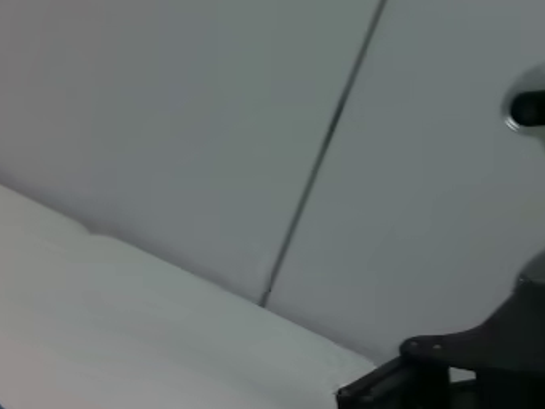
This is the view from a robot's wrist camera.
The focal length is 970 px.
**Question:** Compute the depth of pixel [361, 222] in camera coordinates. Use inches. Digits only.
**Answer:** 34.7

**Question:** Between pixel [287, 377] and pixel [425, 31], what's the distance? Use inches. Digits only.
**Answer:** 12.9

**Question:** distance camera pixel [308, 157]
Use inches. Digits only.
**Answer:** 35.2

